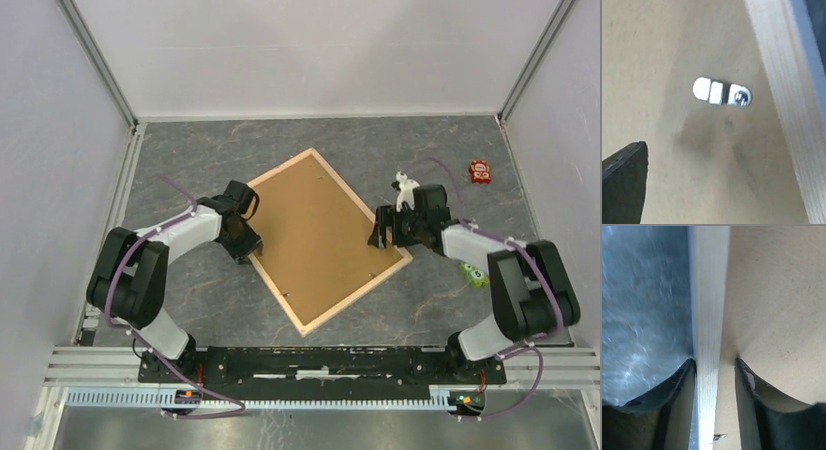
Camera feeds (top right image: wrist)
Give me the depth of point (806, 204).
[A] 0.274 m
[B] 0.484 m
[C] 0.156 m
[D] 0.854 m
C

What depth would a depth sensor at the camera report for point (712, 195)?
[A] 0.181 m
[B] 0.090 m
A

Say the depth of the clip seen at (722, 92).
[A] 0.168 m
[B] 0.322 m
A

Tell me the distance from the viewpoint to point (670, 101).
[A] 0.046 m
[B] 0.091 m
[C] 0.180 m
C

Point (761, 78): more than 0.3 m from the lens or not?
[A] Yes
[B] No
B

